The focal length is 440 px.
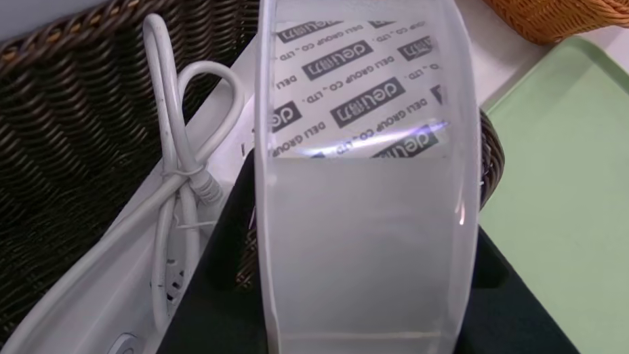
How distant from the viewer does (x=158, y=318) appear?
19.4cm

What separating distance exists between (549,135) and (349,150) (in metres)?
0.394

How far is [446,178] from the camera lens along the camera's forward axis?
0.241 feet

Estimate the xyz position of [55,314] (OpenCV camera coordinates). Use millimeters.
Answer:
(-114, 60, 187)

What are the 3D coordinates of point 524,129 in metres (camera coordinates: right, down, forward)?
(0.190, -0.043, 0.401)

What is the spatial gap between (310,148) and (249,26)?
23.8cm

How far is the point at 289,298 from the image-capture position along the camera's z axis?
75mm

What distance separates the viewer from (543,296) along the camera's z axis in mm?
336

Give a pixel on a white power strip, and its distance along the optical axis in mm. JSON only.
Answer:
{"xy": [70, 333], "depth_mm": 185}

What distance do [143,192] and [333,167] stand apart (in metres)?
0.172

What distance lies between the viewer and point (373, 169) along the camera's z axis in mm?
73

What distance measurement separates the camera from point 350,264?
0.074m

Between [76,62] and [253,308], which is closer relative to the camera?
[253,308]

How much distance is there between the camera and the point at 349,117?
76mm

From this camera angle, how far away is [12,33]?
0.184 m

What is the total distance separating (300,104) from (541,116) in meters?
0.401

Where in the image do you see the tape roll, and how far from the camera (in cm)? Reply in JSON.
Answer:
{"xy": [364, 197], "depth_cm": 7.3}

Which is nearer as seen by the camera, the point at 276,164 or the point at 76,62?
the point at 276,164

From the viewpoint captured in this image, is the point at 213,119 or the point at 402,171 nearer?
the point at 402,171
